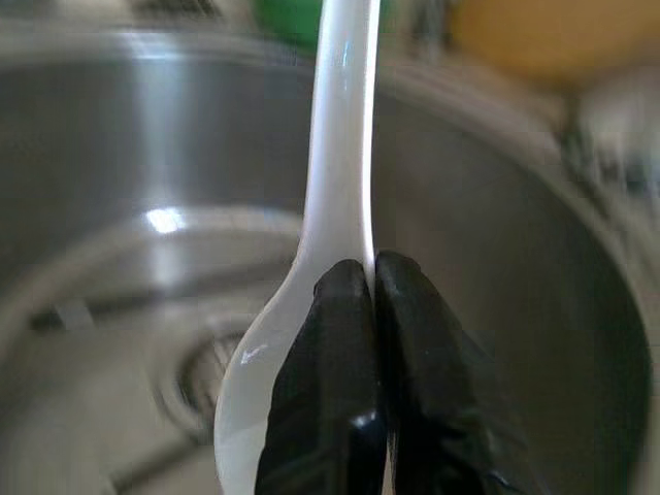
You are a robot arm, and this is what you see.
Tell me how far it is between pixel (180, 230) and the white spoon at pixel (342, 134). -> roughly 31.9 cm
Tell me how far it is between pixel (252, 341) and pixel (228, 444). -> roughly 2.8 cm
Tell me how far it is between pixel (644, 311) and pixel (500, 154). -> roughly 13.6 cm
Tell me how far it is between pixel (425, 339) and pixel (30, 43). -> roughly 33.2 cm
